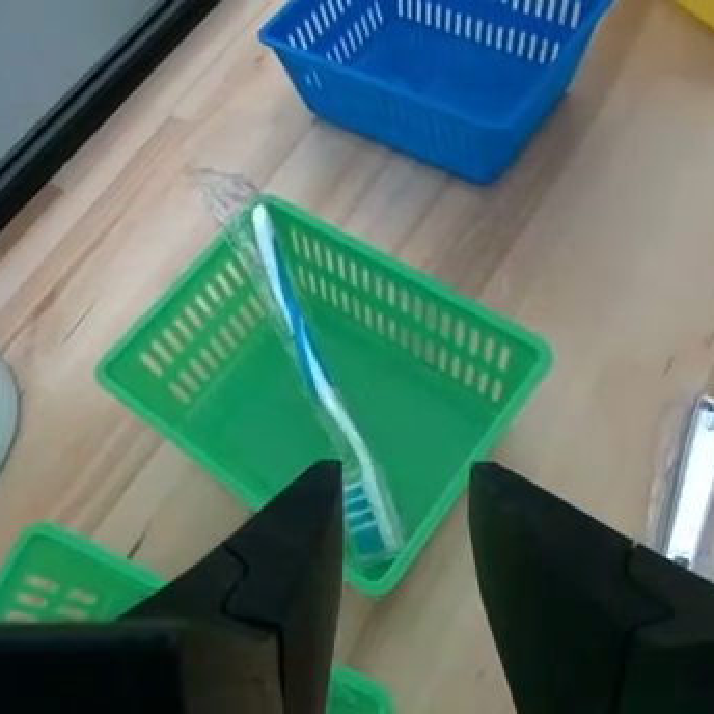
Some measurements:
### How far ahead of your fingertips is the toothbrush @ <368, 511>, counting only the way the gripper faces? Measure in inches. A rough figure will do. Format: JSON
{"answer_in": 6}

